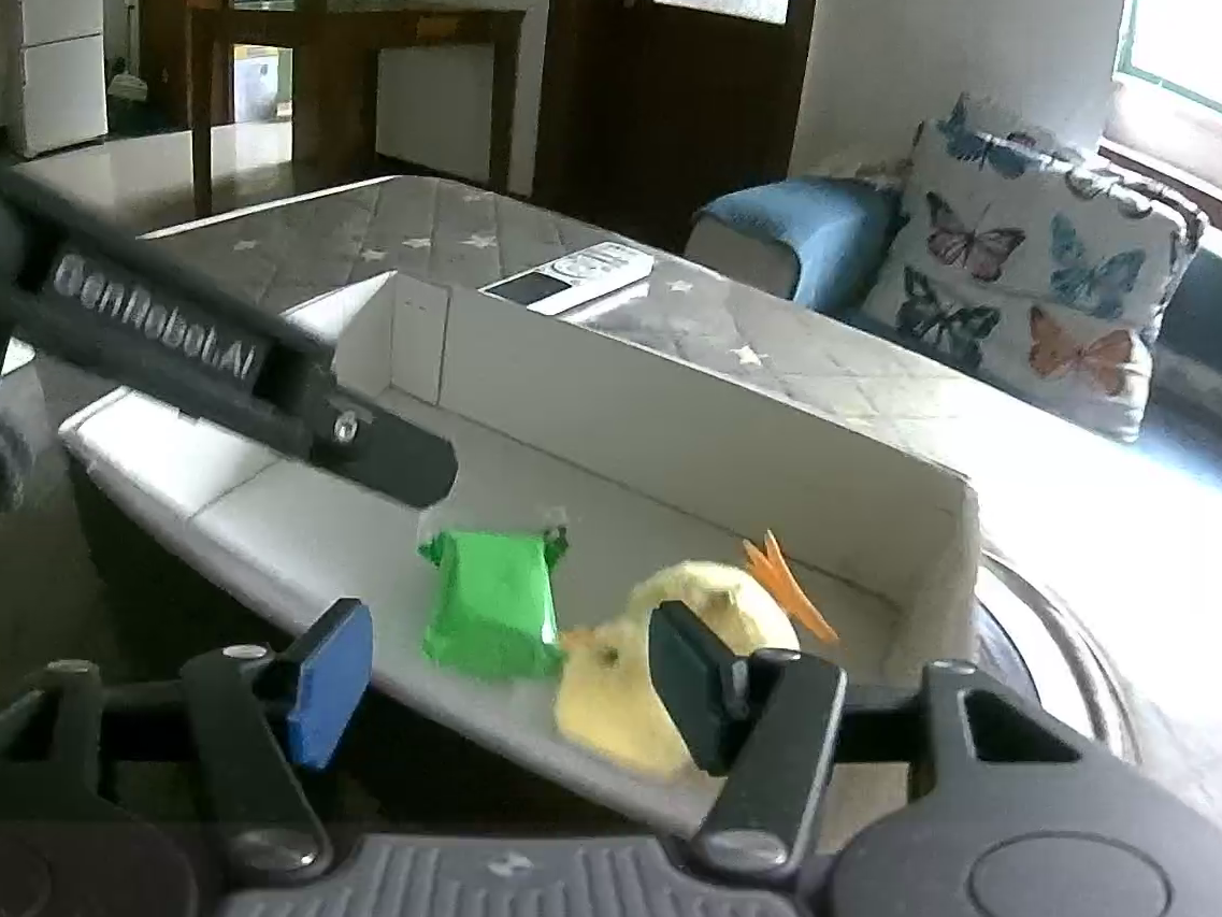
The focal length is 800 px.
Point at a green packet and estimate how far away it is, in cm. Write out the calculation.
Position in the image: (494, 604)
Endpoints: (432, 606), (553, 602)
Size in pixels = √((553 - 432)² + (606 - 602)²) = 121 px
True size ≈ 3.9 cm
Distance from the camera = focal length × true size / size in pixels = 800 × 3.9 / 121 = 25.8 cm
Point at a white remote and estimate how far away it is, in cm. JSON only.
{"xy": [573, 278], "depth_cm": 53.9}
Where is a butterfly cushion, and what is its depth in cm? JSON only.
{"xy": [1035, 260], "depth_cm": 125.7}
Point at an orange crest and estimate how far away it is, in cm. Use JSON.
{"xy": [784, 587], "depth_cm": 24.5}
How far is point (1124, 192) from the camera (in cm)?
115.8
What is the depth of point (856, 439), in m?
0.290
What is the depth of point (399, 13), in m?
2.033
